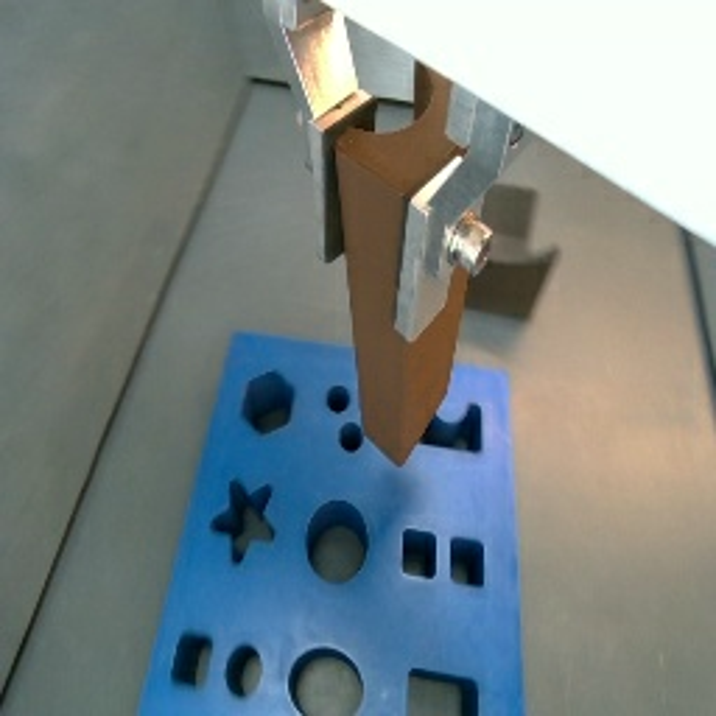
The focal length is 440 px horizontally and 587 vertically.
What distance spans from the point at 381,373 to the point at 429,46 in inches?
4.75

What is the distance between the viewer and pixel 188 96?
0.49 meters

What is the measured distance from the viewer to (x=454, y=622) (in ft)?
0.92

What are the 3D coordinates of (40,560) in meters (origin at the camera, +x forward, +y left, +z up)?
(0.327, 0.233, -0.113)

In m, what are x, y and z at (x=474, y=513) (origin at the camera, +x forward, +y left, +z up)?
(0.308, -0.088, -0.080)

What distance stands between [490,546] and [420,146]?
0.23 metres

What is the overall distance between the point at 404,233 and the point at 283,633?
224 mm

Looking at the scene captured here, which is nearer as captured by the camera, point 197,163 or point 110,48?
point 110,48

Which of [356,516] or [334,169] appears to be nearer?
[334,169]

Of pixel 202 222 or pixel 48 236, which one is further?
pixel 202 222

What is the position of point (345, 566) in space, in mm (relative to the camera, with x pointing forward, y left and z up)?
(338, 3, -119)

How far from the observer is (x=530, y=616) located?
326 mm

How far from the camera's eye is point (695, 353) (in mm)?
418

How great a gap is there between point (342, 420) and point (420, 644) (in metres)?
0.13

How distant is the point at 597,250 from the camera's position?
0.47 m

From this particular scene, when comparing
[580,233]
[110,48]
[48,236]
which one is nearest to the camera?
[48,236]

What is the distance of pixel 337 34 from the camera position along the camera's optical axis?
11.9 centimetres

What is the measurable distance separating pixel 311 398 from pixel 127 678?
0.20m

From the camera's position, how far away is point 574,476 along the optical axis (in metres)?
0.37

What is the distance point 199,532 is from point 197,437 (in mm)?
96

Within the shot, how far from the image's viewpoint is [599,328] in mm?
429

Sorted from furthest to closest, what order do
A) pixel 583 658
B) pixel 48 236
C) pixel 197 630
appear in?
pixel 48 236
pixel 583 658
pixel 197 630

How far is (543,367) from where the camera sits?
0.41 meters
